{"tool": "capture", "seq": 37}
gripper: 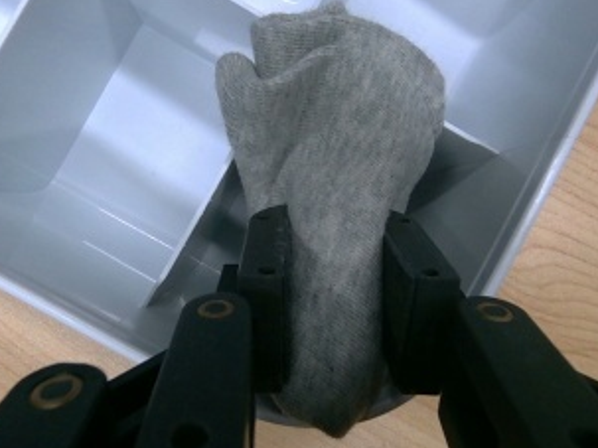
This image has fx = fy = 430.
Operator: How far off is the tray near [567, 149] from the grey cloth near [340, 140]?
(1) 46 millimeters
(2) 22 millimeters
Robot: 1
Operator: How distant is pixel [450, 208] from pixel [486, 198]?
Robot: 16 millimeters
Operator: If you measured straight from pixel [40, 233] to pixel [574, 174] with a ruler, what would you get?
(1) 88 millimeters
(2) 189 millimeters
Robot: 2
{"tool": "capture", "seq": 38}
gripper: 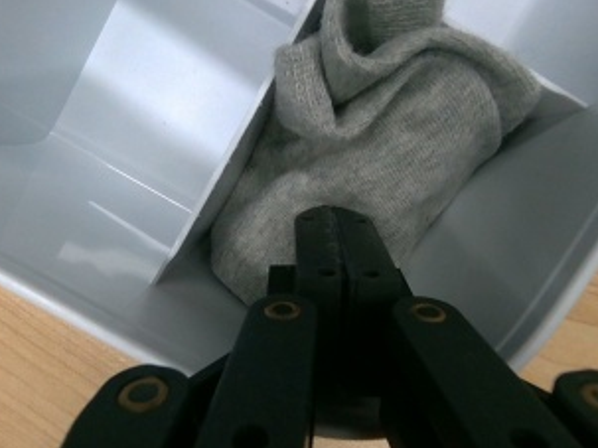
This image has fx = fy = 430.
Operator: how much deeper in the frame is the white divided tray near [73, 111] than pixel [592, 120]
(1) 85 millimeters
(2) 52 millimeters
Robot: 2
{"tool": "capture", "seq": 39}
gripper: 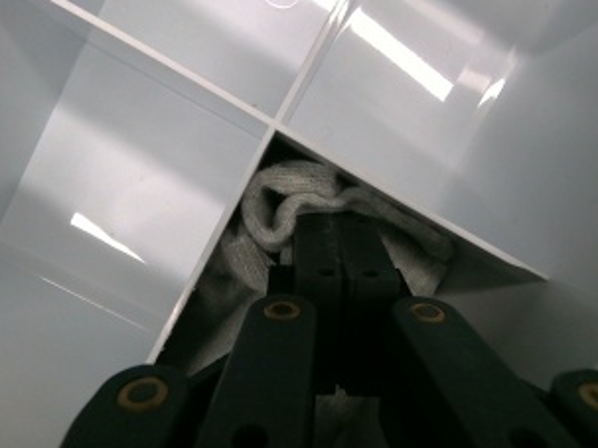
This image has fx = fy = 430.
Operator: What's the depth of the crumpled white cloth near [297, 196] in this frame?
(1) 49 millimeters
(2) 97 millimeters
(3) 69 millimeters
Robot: 2
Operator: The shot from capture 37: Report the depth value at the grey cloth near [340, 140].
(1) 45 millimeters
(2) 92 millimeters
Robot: 2
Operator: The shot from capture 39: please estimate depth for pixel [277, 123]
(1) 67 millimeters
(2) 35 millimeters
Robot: 1
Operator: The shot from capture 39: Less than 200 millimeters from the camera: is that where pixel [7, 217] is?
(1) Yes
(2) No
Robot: 1
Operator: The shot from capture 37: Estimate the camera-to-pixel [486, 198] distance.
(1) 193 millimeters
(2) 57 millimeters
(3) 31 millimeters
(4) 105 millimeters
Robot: 4
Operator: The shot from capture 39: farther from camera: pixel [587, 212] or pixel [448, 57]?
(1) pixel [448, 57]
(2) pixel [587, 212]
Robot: 1
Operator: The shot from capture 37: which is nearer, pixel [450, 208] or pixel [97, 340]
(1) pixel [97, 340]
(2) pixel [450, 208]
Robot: 1
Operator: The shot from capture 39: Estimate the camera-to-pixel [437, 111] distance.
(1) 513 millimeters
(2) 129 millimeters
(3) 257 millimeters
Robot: 2
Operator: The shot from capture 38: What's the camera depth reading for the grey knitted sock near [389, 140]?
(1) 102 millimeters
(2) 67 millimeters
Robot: 1
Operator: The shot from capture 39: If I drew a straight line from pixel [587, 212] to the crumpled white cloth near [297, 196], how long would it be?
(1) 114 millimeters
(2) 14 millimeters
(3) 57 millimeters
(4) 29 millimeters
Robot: 3
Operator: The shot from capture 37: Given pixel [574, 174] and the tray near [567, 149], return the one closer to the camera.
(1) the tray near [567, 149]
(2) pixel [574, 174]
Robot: 1
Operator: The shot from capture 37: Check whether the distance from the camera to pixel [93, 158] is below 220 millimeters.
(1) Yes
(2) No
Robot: 1
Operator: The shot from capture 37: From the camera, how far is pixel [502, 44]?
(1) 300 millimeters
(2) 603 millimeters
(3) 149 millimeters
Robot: 3
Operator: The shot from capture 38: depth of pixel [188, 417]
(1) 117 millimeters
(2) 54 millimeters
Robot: 2
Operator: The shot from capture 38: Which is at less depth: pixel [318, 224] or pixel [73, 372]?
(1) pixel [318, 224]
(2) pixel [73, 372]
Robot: 1
